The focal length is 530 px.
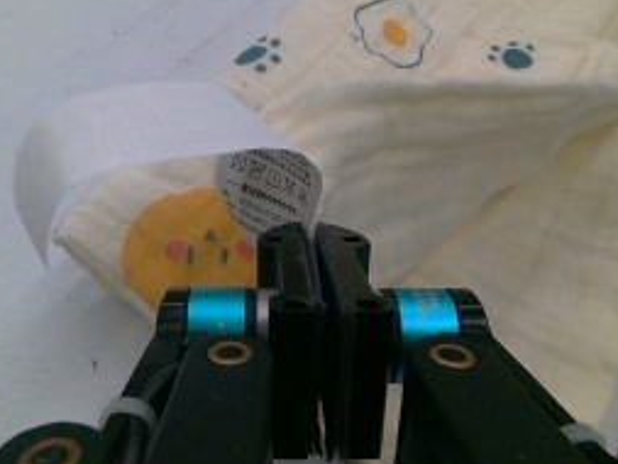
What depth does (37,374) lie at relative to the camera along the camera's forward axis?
0.14m

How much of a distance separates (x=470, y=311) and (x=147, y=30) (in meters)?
0.19

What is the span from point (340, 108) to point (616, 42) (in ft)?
0.40

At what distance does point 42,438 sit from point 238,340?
28mm

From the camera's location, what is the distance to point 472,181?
16.2 cm

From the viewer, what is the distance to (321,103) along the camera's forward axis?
144mm

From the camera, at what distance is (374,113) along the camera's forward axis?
14.3 centimetres

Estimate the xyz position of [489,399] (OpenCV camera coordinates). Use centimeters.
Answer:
(2.1, 2.0, 6.5)

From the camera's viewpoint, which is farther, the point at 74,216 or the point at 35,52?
the point at 35,52

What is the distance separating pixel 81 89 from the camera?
200 millimetres

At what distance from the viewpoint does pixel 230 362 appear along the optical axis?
0.07 m

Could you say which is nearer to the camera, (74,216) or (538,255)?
(74,216)

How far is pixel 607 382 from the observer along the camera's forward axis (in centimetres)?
13.6

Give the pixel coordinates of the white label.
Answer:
[106,140]

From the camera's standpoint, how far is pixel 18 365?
138 millimetres

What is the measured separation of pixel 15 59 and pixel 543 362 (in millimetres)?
223

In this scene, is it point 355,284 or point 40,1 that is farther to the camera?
point 40,1

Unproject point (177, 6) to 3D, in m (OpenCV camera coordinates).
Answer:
(-0.058, -0.099, 0.229)
